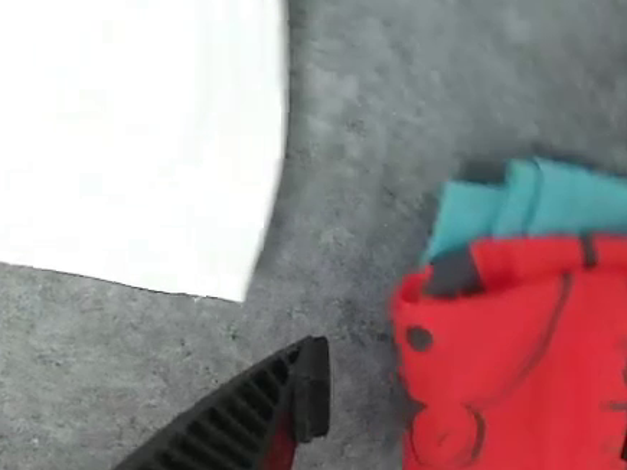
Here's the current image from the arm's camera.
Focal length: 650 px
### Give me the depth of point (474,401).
0.205 metres

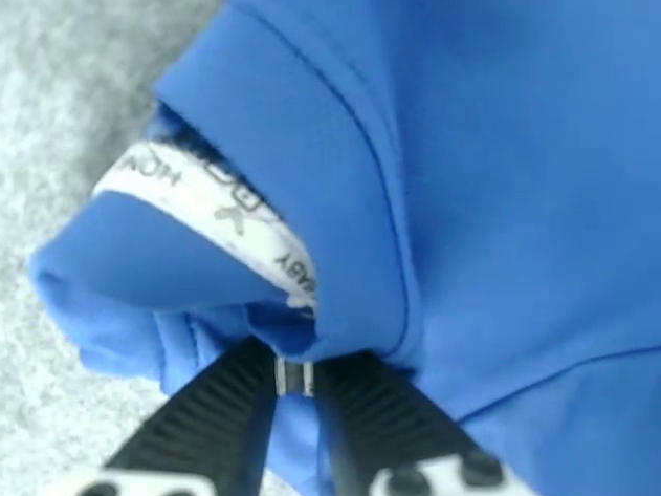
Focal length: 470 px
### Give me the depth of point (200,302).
0.091 metres

